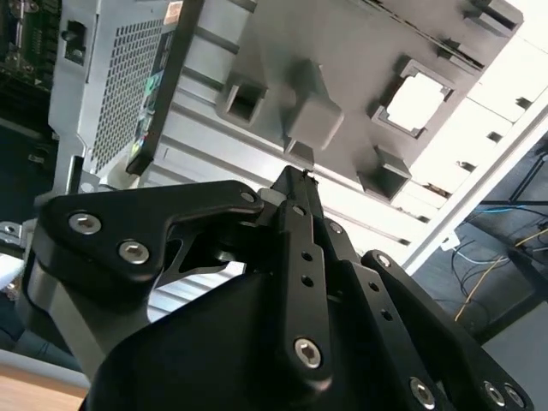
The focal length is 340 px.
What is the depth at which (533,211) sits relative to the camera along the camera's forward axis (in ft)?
4.37

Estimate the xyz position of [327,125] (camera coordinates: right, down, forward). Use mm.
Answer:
(34, -49, 210)

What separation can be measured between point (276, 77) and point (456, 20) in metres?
0.17

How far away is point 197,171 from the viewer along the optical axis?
39.4 centimetres

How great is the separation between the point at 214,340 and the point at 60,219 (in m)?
0.04

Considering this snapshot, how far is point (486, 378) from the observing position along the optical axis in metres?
0.08

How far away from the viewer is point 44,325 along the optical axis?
0.08 m

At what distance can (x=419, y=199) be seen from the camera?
40.5 cm

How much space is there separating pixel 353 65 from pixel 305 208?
24.6 cm

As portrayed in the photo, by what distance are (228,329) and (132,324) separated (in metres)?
0.02

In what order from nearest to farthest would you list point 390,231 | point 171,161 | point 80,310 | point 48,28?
point 80,310, point 48,28, point 171,161, point 390,231

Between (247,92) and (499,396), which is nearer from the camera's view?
(499,396)

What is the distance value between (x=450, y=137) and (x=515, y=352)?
1.79 m

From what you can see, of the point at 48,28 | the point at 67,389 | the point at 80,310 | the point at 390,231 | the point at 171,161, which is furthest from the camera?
the point at 67,389

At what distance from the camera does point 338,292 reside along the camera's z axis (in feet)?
0.33

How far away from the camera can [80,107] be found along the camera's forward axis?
0.606 ft

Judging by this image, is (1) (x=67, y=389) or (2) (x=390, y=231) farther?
(1) (x=67, y=389)

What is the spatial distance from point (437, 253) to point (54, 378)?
1.55 metres

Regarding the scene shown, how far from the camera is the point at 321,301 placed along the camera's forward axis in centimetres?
7.9

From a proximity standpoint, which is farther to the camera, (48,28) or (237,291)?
(48,28)

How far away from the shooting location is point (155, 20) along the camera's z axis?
0.24m

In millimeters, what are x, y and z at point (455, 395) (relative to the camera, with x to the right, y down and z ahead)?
(45, 47, 82)

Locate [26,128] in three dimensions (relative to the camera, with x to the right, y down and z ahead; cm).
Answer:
(-25.8, -7.9, 35.2)
